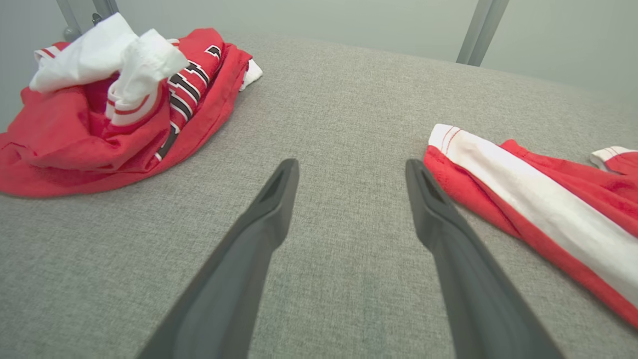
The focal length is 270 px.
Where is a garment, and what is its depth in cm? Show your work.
Position in the image: (103, 132)
Opposite edges: (84, 35), (148, 176)
Span in pixels = √((148 − 84)² + (176 − 35)²) = 155 px
Physical span ≈ 10.1 cm
Depth = focal length × physical span / span in pixels = 270 × 10.1 / 155 = 17.6 cm
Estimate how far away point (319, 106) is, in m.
0.259
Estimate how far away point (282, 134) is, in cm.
22.4
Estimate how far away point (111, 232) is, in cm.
15.4
